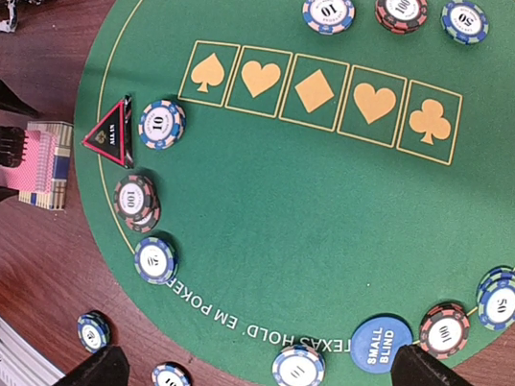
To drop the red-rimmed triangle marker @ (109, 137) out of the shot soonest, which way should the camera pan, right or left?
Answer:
right
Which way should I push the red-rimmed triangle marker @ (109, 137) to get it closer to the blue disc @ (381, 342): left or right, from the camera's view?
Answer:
right
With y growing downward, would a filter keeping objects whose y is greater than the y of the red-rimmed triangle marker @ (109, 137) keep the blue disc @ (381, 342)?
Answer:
yes
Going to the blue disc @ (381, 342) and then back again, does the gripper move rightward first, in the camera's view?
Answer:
yes
